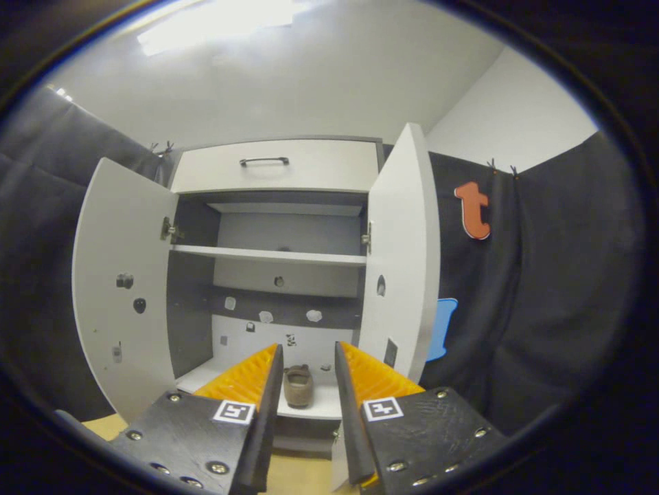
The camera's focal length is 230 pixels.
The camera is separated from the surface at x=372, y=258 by 40 cm.
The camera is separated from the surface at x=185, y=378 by 46 cm.
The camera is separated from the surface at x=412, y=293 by 20 cm.
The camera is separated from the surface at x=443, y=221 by 77 cm.
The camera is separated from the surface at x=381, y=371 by 10 cm.
